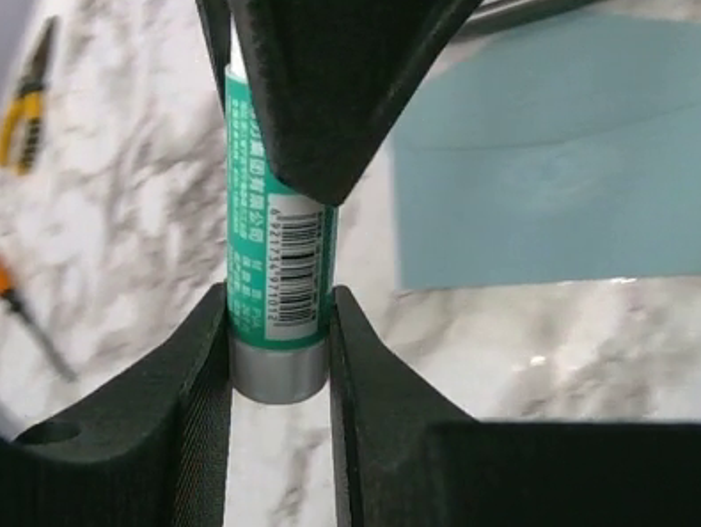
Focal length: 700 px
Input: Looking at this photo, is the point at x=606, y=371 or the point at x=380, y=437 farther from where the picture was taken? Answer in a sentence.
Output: From the camera's viewpoint, the farther of the point at x=606, y=371 and the point at x=380, y=437 is the point at x=606, y=371.
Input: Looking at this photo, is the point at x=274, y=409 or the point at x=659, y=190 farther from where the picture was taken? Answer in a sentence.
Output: From the camera's viewpoint, the farther of the point at x=274, y=409 and the point at x=659, y=190 is the point at x=274, y=409.
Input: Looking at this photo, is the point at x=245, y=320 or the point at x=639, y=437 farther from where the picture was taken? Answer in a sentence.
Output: From the camera's viewpoint, the farther of the point at x=245, y=320 and the point at x=639, y=437 is the point at x=245, y=320.
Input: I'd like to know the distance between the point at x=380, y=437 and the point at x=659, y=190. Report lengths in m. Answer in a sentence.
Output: Measured point to point, the point at x=380, y=437 and the point at x=659, y=190 are 0.371 m apart.
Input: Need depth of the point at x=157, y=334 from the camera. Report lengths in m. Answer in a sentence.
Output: In camera coordinates, the point at x=157, y=334 has a depth of 0.588 m.
